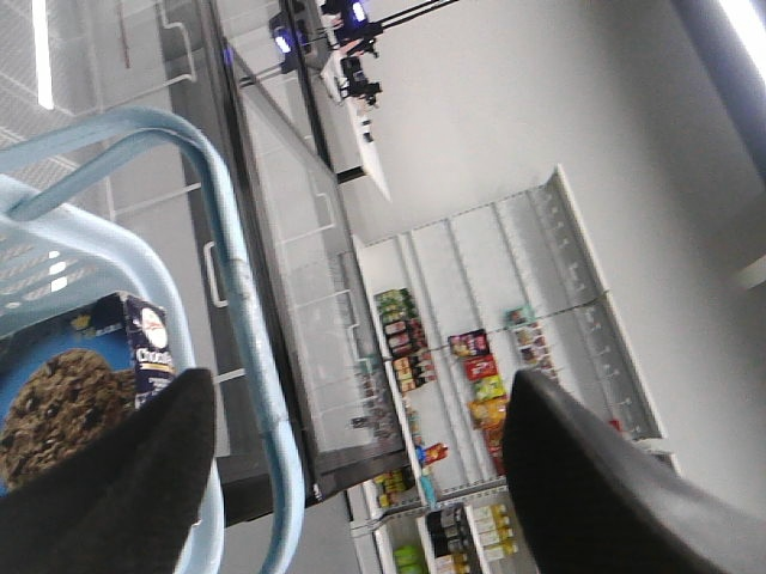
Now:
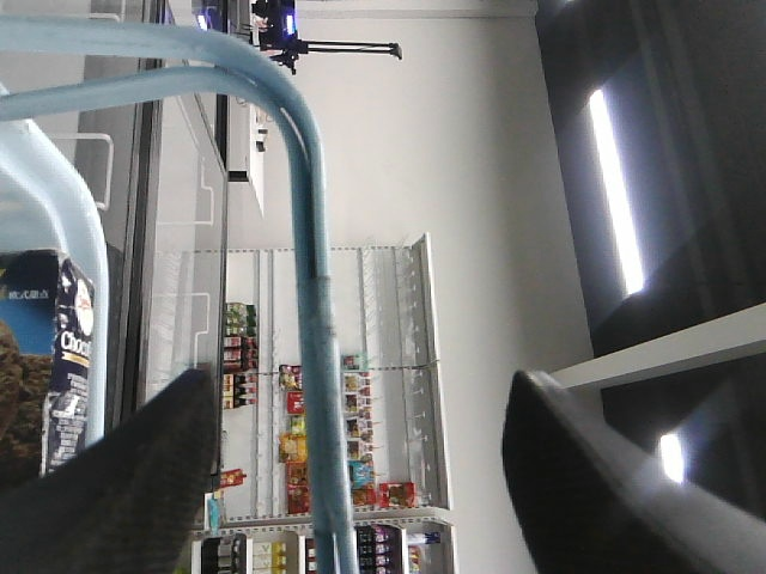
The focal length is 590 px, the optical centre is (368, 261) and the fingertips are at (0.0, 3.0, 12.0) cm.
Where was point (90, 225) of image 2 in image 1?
[153, 265]
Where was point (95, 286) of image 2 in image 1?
[167, 310]
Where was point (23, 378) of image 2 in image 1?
[119, 389]
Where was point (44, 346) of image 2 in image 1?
[126, 362]
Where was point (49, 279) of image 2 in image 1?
[119, 314]
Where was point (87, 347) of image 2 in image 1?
[164, 356]
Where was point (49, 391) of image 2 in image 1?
[137, 393]
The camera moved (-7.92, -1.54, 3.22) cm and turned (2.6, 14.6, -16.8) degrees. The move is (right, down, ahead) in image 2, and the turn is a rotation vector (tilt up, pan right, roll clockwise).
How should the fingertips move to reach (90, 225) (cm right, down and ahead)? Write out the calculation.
Same point in image 1: (153, 265)
Lens distortion: small
With the camera's turn undone = (153, 265) rotated by (-2.6, -14.6, 16.8) degrees = (-31, 199)
Disparity in x = -31 - 90 = -121 px
Pixels from centre = -31 - 368 = -399 px
Depth = (focal length × move right - pixels from centre × move ahead) / disparity = (590 × (-7.92) - (-399) × 3.22) / (-121) = (-4672.8 - (-1284.78)) / (-121) = -3388.02 / (-121) = 28.0 cm
Right of the camera = (x - centre x) × depth / focal length = (90 - 368) × 28.0 / 590 = -13.2 cm
Down from the camera = (y - centre y) × depth / focal length = (225 - 261) × 28.0 / 590 = -1.7 cm
From the fingertips = (right, down, depth) - fingertips = (-13.2, -1.7, 28.0) - (0.0, 3.0, 12.0) = (-13.2, -4.7, 16.0) cm
Between the fingers? no
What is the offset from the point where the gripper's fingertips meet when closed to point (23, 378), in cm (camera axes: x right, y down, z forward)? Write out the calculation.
Same point in image 1: (119, 389)
Lens distortion: small
With the camera's turn undone = (119, 389) rotated by (-2.6, -14.6, 16.8) degrees = (-124, 325)
Disparity in x = -124 - 23 = -147 px
Pixels from centre = -124 - 368 = -492 px
Depth = (focal length × move right - pixels from centre × move ahead) / disparity = (590 × (-7.92) - (-492) × 3.22) / (-147) = (-4672.8 - (-1584.24)) / (-147) = -3088.56 / (-147) = 21.0 cm
Right of the camera ≈ -12.1 cm
Down from the camera ≈ 4.1 cm
From the fingertips = (right, down, depth) - fingertips = (-12.1, 4.1, 21.0) - (0.0, 3.0, 12.0) = (-12.1, 1.1, 9.0) cm
Between the fingers? no
